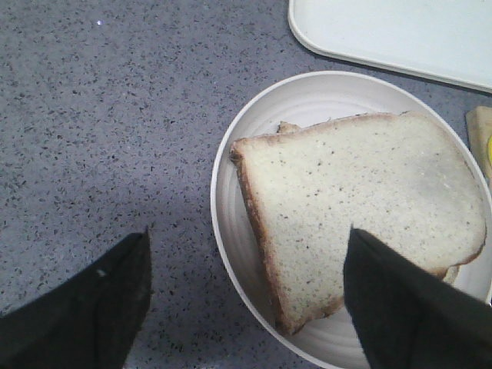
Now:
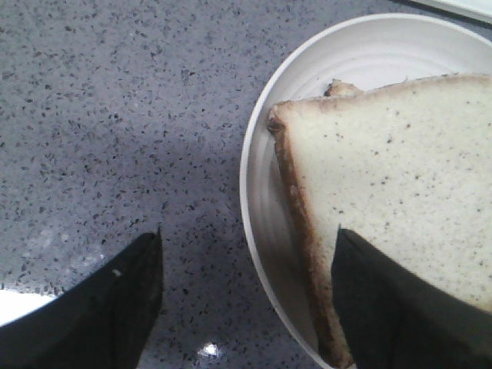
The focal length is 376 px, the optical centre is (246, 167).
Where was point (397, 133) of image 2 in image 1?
[324, 158]
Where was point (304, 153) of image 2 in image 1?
[257, 175]
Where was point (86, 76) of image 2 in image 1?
[89, 127]
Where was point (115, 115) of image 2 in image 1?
[112, 156]
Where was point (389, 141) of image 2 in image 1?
[319, 164]
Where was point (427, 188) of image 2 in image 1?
[348, 197]
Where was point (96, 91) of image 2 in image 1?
[97, 139]
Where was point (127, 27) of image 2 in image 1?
[121, 89]
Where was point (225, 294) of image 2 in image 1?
[203, 292]
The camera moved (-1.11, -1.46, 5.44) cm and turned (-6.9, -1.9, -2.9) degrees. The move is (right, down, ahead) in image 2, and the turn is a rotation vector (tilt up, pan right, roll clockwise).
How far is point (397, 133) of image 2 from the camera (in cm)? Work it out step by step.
Same point in image 1: (324, 158)
Lens distortion: small
With the camera's turn undone = (324, 158) rotated by (6.9, 1.9, 2.9) degrees = (339, 116)
Parallax in x = 339 - 397 = -58 px
Pixels from centre = 339 - 246 = 93 px
Depth = (focal length * move right - pixels from centre * move ahead) / parallax = (376 * (-1.11) - 93 * 5.44) / (-58) = (-417.36 - 505.92) / (-58) = -923.28 / (-58) = 15.9 cm
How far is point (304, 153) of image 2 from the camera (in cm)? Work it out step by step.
Same point in image 1: (257, 175)
Lens distortion: small
With the camera's turn undone = (257, 175) rotated by (6.9, 1.9, 2.9) degrees = (270, 130)
Parallax in x = 270 - 304 = -34 px
Pixels from centre = 270 - 246 = 24 px
Depth = (focal length * move right - pixels from centre * move ahead) / parallax = (376 * (-1.11) - 24 * 5.44) / (-34) = (-417.36 - 130.56) / (-34) = -547.92 / (-34) = 16.1 cm
